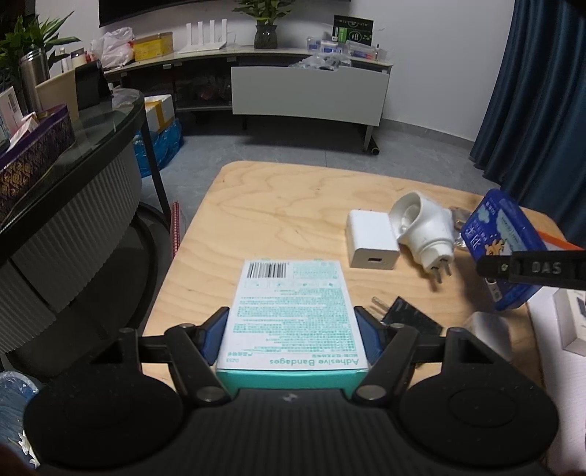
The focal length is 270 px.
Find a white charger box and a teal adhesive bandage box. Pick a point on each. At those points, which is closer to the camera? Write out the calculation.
White charger box: pixel (371, 240), depth ≈ 22.9 cm
Teal adhesive bandage box: pixel (292, 333), depth ≈ 12.0 cm
Depths: 12.0 < 22.9
Answer: teal adhesive bandage box
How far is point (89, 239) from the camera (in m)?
0.352
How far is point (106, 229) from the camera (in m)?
0.388
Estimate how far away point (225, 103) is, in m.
1.080
